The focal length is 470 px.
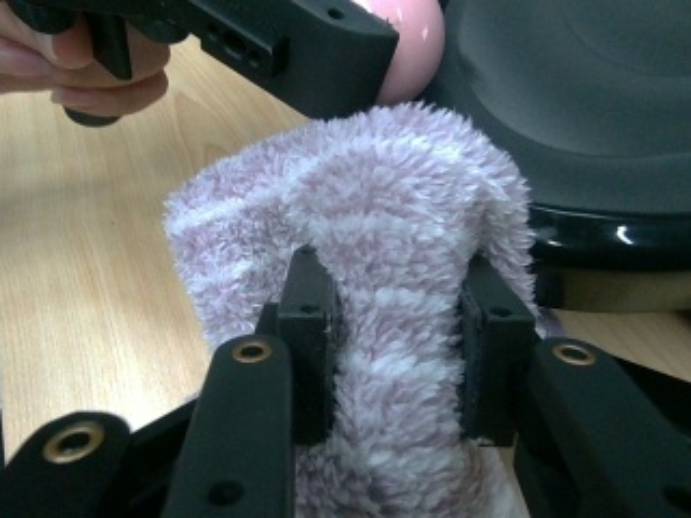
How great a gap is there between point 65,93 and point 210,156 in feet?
0.331

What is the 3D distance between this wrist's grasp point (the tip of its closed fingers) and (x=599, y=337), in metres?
0.141

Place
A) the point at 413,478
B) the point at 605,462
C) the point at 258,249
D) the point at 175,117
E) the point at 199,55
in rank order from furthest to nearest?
the point at 199,55 > the point at 175,117 > the point at 258,249 > the point at 413,478 > the point at 605,462

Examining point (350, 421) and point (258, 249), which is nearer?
point (350, 421)

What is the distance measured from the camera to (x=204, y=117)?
0.945 ft

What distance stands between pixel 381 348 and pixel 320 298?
1.4cm

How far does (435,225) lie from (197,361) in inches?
5.78

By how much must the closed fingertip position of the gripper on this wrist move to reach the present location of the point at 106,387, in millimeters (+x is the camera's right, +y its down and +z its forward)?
(-106, 47, 80)

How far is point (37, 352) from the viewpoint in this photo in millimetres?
200

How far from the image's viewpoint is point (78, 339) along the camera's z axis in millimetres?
204

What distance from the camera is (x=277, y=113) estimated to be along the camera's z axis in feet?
0.953

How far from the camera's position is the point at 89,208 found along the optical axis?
9.72 inches

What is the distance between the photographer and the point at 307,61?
92mm

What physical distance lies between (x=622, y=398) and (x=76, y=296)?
0.736ft

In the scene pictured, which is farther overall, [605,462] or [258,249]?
[258,249]

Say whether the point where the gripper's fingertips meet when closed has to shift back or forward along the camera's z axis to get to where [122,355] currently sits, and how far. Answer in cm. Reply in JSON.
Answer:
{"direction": "forward", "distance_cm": 8.8}

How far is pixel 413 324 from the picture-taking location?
83 millimetres

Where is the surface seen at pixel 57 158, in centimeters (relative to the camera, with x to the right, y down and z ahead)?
(-16.8, -5.8, 26.9)

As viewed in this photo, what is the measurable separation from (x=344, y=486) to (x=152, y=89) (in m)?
0.171

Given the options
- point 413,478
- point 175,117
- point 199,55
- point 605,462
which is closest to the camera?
point 605,462

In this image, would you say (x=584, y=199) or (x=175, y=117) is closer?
(x=584, y=199)

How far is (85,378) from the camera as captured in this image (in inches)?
7.65

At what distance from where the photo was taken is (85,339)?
20.4cm

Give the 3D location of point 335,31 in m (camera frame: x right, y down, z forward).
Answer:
(-0.002, -0.041, 0.085)

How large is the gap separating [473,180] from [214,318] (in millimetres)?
62

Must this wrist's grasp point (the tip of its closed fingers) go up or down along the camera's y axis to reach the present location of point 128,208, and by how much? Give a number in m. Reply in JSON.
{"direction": "up", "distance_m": 0.033}

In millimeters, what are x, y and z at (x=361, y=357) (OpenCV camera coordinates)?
(3, 17, 82)
